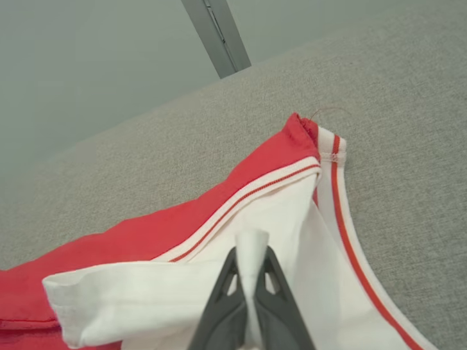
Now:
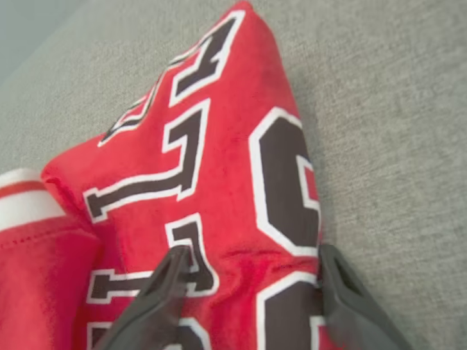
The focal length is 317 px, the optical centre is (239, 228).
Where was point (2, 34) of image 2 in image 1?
[44, 122]
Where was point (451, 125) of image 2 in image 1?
[364, 227]
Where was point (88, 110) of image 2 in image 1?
[131, 190]
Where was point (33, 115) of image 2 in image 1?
[78, 186]
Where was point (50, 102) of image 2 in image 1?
[97, 179]
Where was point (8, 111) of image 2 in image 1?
[52, 180]
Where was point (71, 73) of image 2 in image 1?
[120, 163]
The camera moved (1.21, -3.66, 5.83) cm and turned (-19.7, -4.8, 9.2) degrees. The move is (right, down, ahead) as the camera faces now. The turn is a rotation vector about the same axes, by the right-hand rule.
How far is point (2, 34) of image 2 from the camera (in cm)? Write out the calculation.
Match in image 1: (44, 122)
Lens distortion: too large to triangulate
Estimated depth ≈ 60.1 cm
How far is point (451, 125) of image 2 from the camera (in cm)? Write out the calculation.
Match in image 1: (364, 227)
Lens distortion: small
Corrected for the turn = (364, 227) rotated by (19.7, 4.8, -9.2) degrees = (396, 86)
Disparity in x = 396 - 451 = -55 px
Pixels from centre = 396 - 239 = 157 px
Depth = (focal length × move right - pixels from centre × move ahead) / disparity = (317 × 1.21 - 157 × 5.83) / (-55) = (383.57 - 915.31) / (-55) = -531.74 / (-55) = 9.7 cm
